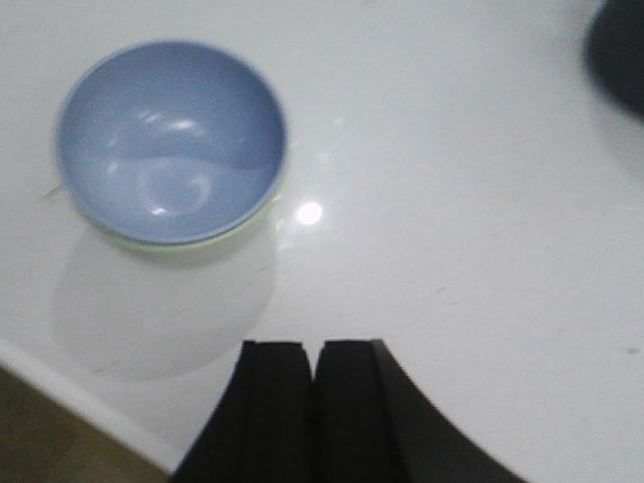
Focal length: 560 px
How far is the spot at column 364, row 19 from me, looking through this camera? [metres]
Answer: That's 0.514 m.
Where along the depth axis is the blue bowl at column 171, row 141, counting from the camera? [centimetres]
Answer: It's roughly 38.8 cm from the lens.
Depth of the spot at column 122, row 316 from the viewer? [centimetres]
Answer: Close to 35.0 cm.
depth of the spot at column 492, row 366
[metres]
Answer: Looks like 0.357 m.
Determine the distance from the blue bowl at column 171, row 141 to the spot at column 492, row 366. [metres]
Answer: Close to 0.259 m.
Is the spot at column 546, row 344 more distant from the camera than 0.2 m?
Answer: Yes
